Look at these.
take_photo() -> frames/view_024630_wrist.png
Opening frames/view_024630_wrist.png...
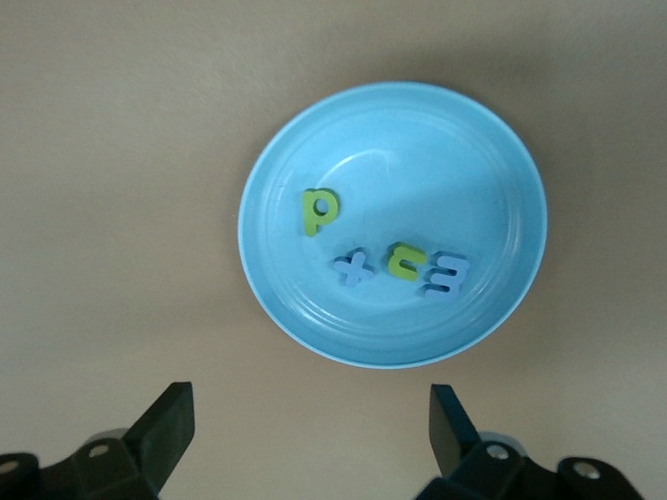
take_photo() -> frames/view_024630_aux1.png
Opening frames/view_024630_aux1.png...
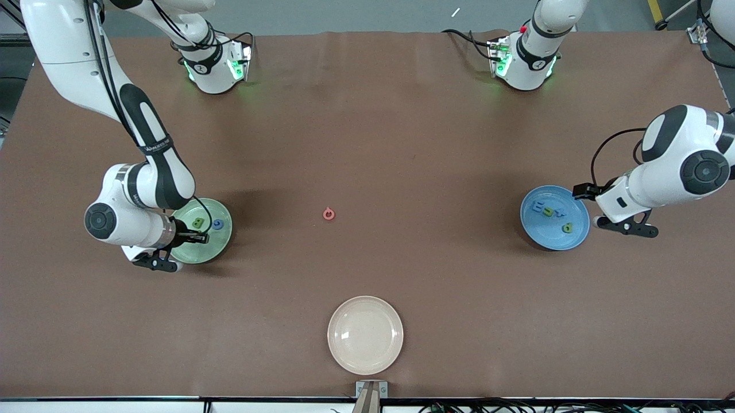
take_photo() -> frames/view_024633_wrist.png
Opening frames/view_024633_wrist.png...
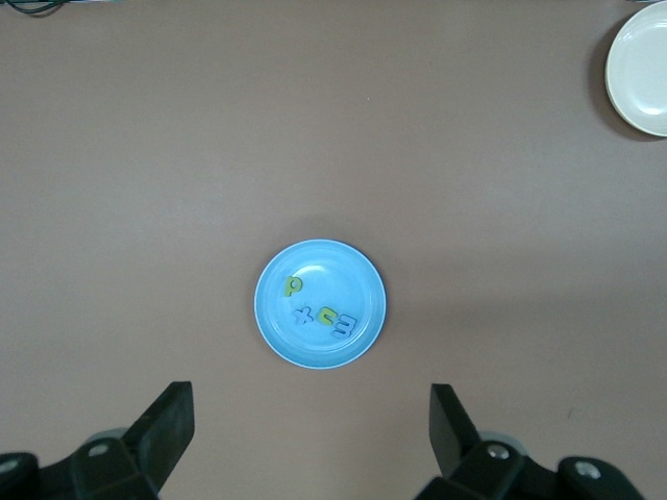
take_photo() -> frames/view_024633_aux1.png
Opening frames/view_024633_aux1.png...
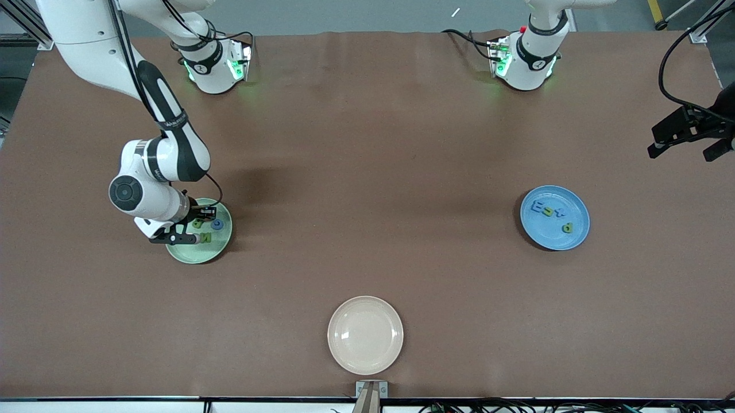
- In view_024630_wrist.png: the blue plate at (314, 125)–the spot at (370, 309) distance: 14 cm
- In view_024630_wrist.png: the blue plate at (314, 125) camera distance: 25 cm
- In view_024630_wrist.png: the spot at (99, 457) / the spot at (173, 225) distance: 22 cm
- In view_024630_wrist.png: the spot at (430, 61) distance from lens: 24 cm
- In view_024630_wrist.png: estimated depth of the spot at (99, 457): 10 cm
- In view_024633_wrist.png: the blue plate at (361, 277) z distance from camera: 63 cm
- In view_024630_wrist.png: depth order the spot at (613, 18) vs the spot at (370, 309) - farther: the spot at (370, 309)
